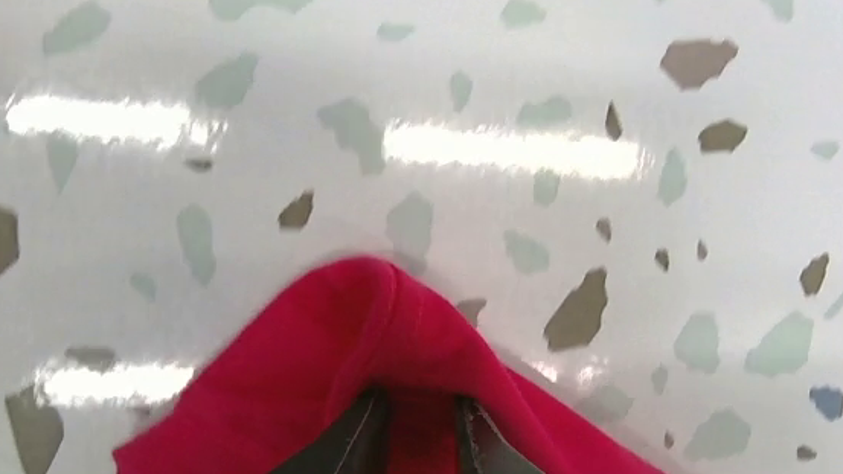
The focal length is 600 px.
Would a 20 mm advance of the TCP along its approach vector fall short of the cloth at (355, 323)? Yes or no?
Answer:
No
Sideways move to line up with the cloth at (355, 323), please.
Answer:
Left 14 mm
